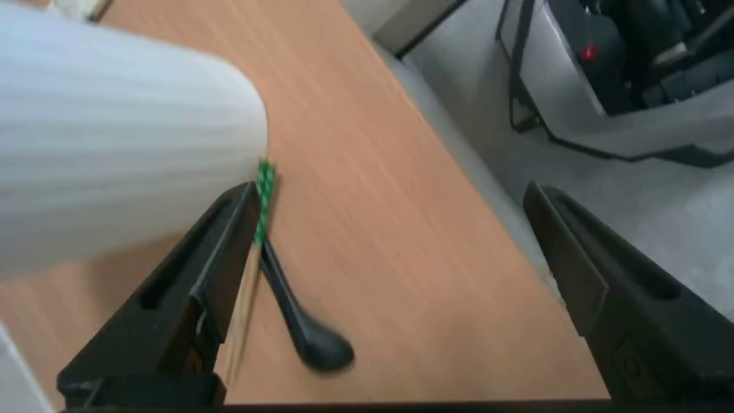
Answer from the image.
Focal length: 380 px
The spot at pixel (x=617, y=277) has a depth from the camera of 8.1 cm.
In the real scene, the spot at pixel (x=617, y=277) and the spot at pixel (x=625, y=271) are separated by 0.5 cm, point to point.
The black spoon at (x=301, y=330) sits 26.7 cm from the camera.
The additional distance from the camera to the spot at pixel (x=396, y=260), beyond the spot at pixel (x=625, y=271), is 15.1 cm.
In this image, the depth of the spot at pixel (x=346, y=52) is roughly 22.3 cm.
